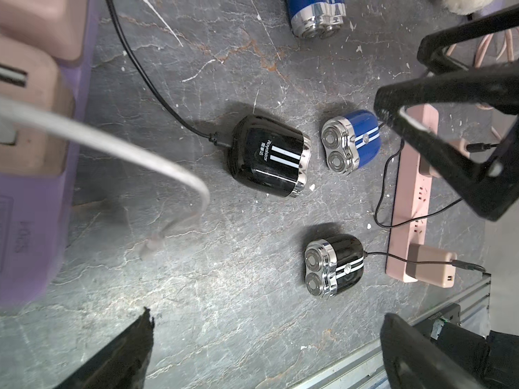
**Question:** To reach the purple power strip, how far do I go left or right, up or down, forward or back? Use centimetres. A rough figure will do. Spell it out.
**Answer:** Twelve centimetres to the left / three centimetres up / three centimetres forward.

